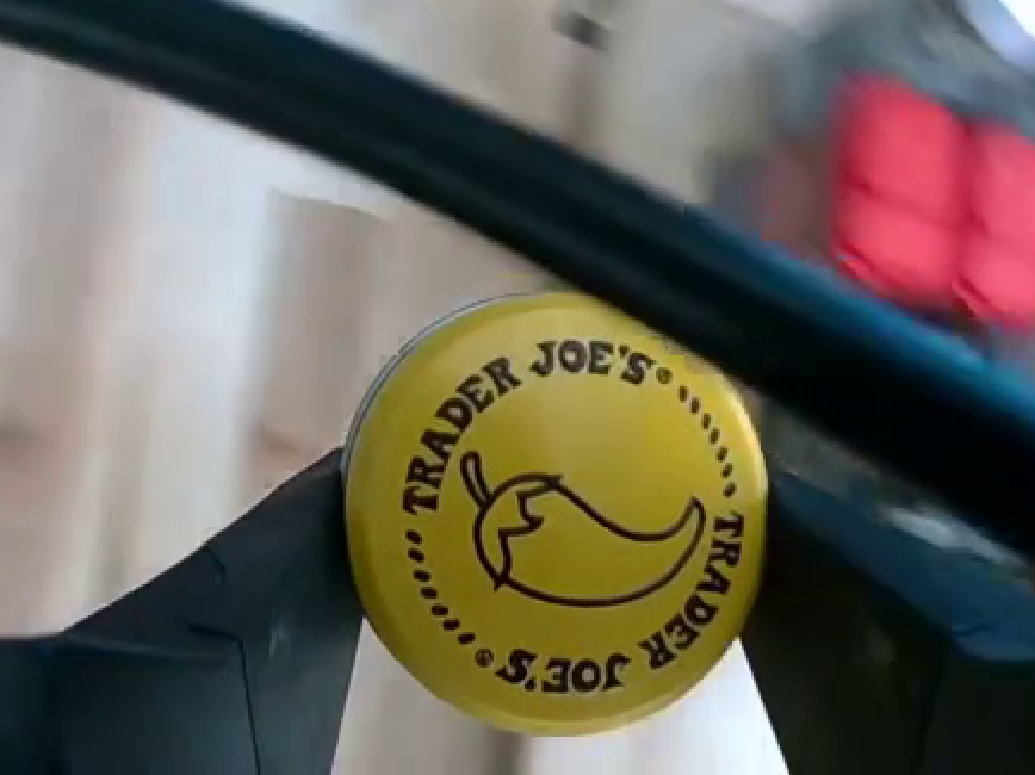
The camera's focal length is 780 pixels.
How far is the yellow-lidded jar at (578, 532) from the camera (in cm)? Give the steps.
Real size ≈ 4.9 cm
Opposite edges: (359, 410), (743, 624)
Apparent size = √((743 - 359)² + (624 - 410)²) = 440 px
Depth = focal length × real size / apparent size = 780 × 4.9 / 440 = 8.7 cm
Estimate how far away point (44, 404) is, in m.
0.28
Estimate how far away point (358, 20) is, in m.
0.33
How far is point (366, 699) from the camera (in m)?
0.31
